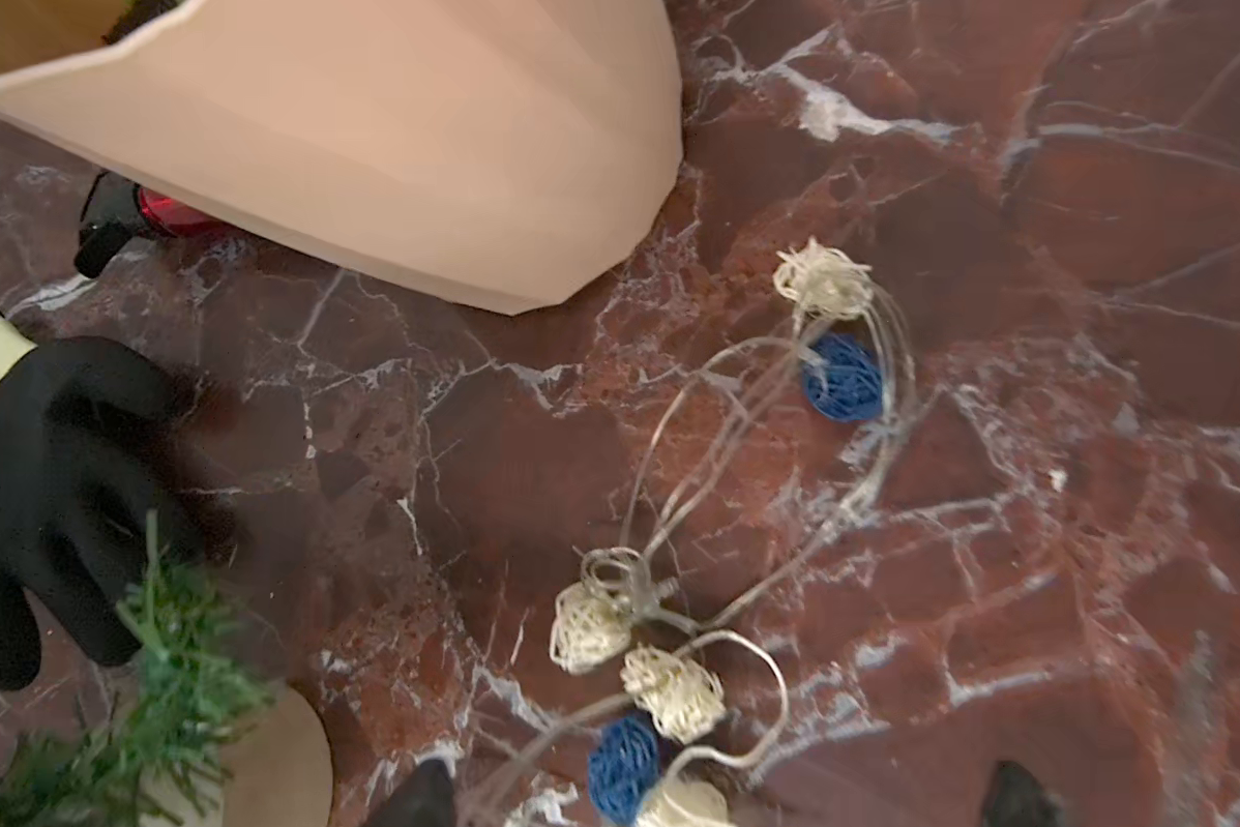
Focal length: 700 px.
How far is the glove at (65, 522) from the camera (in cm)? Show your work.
Physical size ≈ 16.2 cm
Edge pixels: (36, 346), (87, 655)
Size in the image = √((87 − 36)² + (655 − 346)²) = 313 px
Depth = focal length × physical size ÷ size in the image = 700 × 16.2 ÷ 313 = 36.2 cm
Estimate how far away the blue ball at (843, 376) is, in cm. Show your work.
Physical size ≈ 2.7 cm
Edge pixels: (803, 376), (882, 376)
Size in the image = 882 − 803 = 79 px
Depth = focal length × physical size ÷ size in the image = 700 × 2.7 ÷ 79 = 23.9 cm
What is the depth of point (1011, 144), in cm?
27.2
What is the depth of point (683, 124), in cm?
31.9
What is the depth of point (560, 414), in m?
0.299
